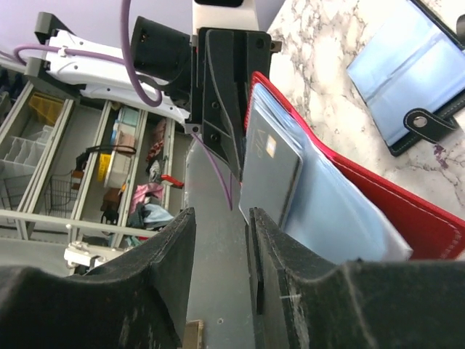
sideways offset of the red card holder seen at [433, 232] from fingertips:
right by 8.2 centimetres
